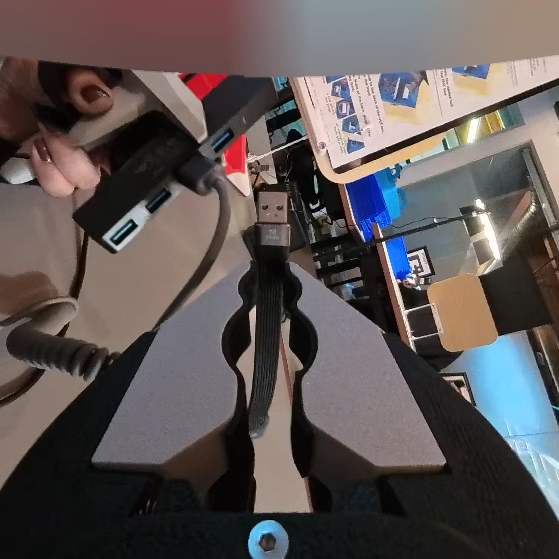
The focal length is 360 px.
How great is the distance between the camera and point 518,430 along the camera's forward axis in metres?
3.35

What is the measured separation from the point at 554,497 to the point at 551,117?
141.75 inches

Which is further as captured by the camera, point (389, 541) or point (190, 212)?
point (190, 212)

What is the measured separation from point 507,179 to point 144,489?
15.066 ft

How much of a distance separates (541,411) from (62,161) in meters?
4.23

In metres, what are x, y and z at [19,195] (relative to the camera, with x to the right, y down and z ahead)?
(-0.191, -0.061, 0.260)

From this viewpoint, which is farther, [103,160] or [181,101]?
[103,160]

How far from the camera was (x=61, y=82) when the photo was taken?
0.583ft

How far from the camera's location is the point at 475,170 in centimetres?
392.7

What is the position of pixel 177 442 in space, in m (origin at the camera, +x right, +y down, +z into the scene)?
(-0.020, 0.031, 0.066)

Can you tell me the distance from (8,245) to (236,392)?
0.24 m

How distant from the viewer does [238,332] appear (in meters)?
0.10

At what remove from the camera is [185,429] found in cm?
6.9

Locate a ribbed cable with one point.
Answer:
[266, 345]

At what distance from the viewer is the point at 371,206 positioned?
2.03m

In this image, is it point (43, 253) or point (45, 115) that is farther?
point (43, 253)

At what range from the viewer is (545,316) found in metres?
1.44

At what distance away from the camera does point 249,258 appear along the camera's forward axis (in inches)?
24.27
